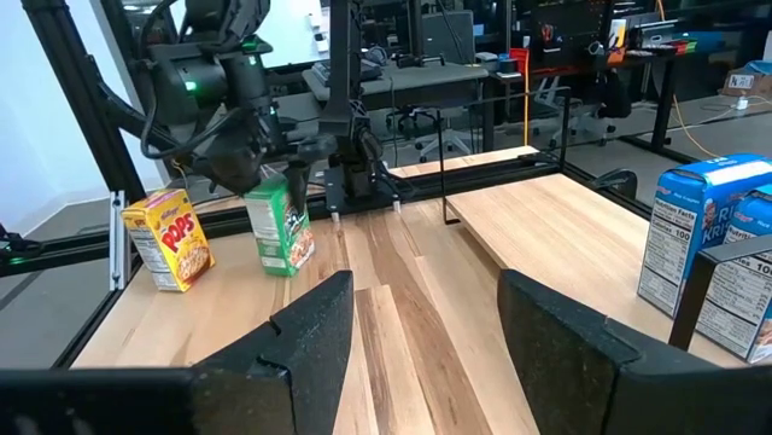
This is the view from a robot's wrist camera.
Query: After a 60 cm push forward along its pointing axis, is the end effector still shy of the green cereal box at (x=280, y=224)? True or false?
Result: False
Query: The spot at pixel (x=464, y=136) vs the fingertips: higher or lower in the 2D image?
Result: Higher
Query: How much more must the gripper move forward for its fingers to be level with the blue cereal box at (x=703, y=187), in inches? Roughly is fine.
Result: 7
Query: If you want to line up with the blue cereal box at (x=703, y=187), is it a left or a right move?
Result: right
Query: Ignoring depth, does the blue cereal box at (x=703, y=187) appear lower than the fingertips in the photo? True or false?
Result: False
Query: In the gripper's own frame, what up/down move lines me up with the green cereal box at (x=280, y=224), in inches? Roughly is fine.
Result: down by 5
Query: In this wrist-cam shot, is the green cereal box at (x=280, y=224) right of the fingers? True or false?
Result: False
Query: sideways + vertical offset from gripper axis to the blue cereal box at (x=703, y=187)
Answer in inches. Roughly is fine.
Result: right by 8 / down by 1
